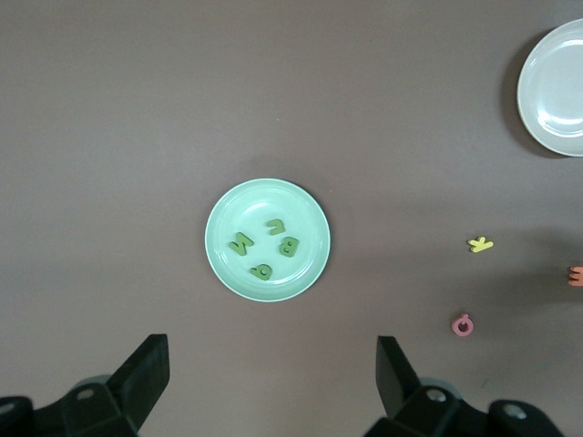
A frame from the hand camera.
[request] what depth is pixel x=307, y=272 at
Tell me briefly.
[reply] From the lens, pixel x=307, y=272 is about 57.7 cm away.
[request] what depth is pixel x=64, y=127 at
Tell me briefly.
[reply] From the lens, pixel x=64, y=127 is about 57.5 cm away.
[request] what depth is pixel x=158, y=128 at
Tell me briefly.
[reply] From the lens, pixel x=158, y=128 is about 57.0 cm away.
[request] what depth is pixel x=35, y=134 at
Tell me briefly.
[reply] From the lens, pixel x=35, y=134 is about 57.7 cm away.
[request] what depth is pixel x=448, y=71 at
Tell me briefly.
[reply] From the lens, pixel x=448, y=71 is about 54.6 cm away.
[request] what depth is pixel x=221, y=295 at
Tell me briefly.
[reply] From the lens, pixel x=221, y=295 is about 60.2 cm away.
